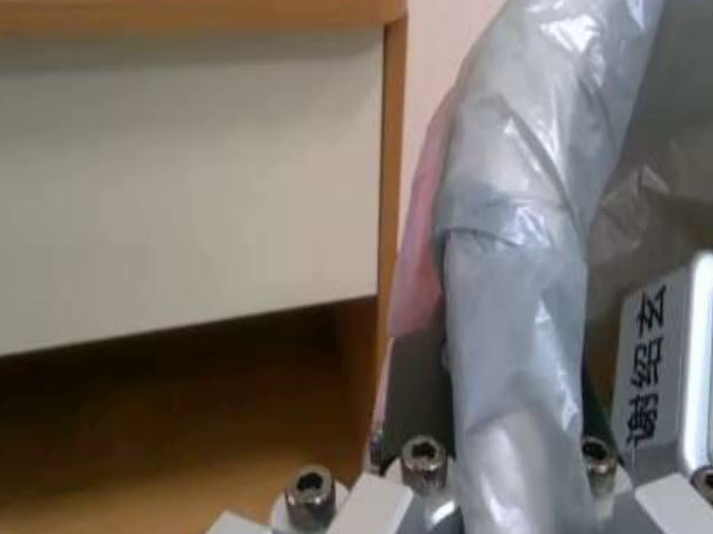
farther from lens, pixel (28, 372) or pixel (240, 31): Pixel (28, 372)
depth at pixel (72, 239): 33.5 cm
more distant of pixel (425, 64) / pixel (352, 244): Pixel (425, 64)
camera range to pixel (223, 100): 31.2 cm
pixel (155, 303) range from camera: 36.5 cm
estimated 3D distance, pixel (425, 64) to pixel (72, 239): 46.4 cm
